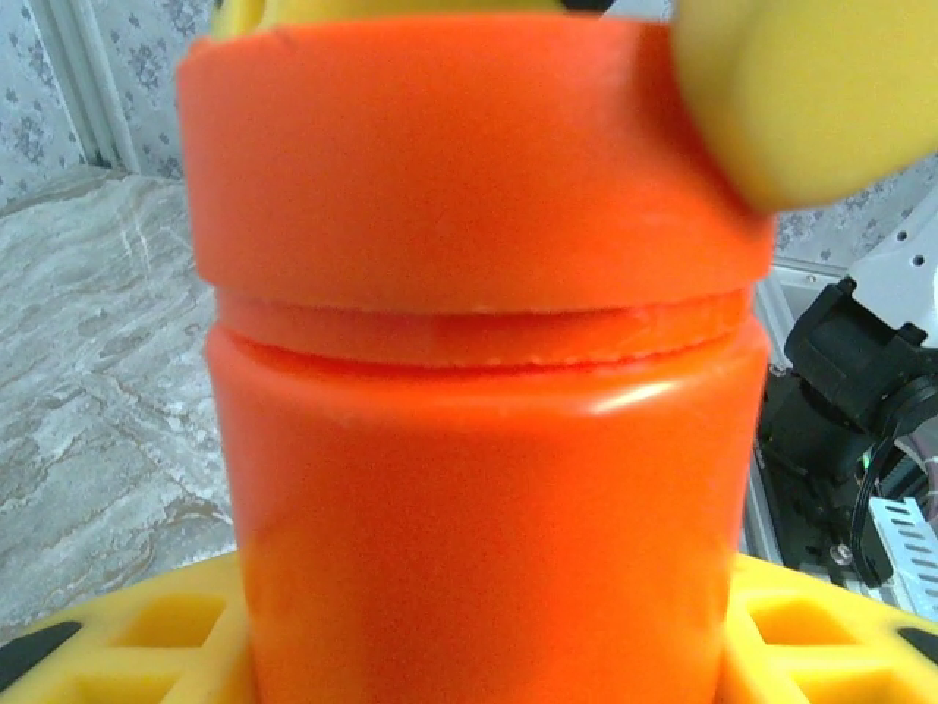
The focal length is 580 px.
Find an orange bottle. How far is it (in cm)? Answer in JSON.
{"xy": [484, 260], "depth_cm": 4.1}
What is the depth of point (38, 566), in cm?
32.4
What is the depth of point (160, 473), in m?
0.377
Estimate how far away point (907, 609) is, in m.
0.366
